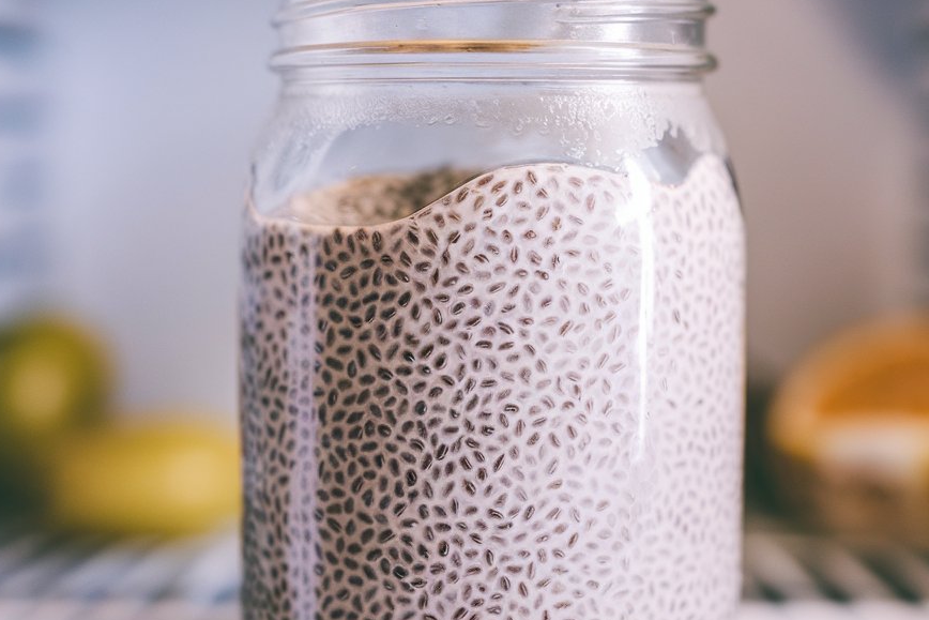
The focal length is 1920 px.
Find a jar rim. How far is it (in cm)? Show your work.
Pixel: (492, 14)
Endpoints: (279, 14), (706, 14)
Apparent span = 706 − 279 = 427 px
True span ≈ 7.5 cm
Depth = focal length × true span / apparent span = 1920 × 7.5 / 427 = 33.7 cm
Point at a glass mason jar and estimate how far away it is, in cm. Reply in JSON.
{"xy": [493, 364], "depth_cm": 32.5}
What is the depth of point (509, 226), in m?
0.33
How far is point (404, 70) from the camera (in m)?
0.34
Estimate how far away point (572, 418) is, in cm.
32.7
